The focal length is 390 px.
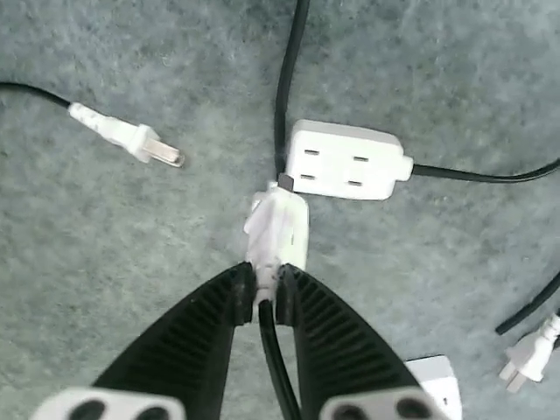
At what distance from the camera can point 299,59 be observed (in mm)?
176

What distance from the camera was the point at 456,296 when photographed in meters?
0.24

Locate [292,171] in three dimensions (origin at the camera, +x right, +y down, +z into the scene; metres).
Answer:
(0.002, -0.018, 0.181)

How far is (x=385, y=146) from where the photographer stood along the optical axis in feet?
0.58

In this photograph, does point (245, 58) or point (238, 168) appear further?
point (238, 168)

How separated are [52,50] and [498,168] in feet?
0.71

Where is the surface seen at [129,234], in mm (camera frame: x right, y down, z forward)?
(-88, 14, 219)

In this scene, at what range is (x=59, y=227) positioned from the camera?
217 mm

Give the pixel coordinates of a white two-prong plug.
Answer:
[278,229]

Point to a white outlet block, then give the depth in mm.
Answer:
[349,159], 178 mm

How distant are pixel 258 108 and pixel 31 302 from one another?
18.6 cm

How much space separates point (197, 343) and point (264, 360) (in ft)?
0.61

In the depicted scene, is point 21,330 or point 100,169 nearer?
point 100,169

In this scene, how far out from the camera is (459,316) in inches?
9.81

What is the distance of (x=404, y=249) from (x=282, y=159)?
0.09 metres

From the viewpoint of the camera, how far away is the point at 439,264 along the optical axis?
23.0cm

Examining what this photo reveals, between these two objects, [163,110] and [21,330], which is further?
[21,330]

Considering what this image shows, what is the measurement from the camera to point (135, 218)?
0.21m

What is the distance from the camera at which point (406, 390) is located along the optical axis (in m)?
0.08
